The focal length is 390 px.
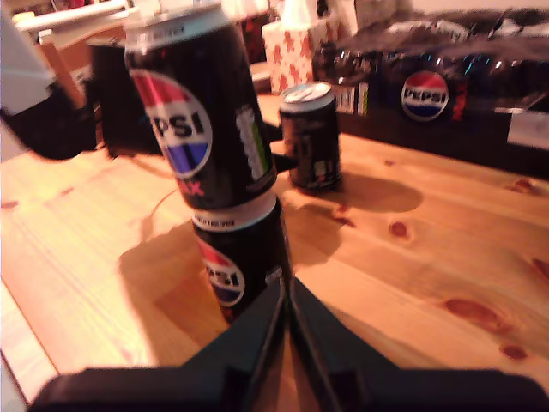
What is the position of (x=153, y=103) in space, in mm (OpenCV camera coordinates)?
(-68, -56, 208)

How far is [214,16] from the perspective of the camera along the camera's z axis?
0.194 m

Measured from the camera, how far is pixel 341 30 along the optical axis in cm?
72.5

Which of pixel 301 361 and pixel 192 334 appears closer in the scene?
pixel 301 361

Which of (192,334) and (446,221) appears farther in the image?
(446,221)

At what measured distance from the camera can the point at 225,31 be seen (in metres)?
0.197

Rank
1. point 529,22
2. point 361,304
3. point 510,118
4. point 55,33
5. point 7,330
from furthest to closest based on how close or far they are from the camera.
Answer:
1. point 55,33
2. point 529,22
3. point 510,118
4. point 7,330
5. point 361,304

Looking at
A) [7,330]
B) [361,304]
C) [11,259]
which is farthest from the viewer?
[11,259]

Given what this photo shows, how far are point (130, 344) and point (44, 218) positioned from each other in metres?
0.295

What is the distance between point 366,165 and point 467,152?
0.380ft

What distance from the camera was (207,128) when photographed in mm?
209

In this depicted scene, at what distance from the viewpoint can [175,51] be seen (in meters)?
0.189

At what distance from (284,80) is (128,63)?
1.942 feet

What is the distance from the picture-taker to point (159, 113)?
210 mm

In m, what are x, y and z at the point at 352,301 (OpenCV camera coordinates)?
(0.058, 0.076, 0.317)

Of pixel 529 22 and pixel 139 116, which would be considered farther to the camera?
pixel 529 22

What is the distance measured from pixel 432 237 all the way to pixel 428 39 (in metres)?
0.274

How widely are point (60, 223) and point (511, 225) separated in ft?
1.691

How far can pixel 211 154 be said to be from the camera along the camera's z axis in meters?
0.217

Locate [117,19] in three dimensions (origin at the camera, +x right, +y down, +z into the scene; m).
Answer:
(-0.782, -0.908, 1.876)

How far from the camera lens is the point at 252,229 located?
0.253m

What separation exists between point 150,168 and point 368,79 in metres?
0.344

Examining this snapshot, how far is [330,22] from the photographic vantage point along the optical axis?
0.706 metres
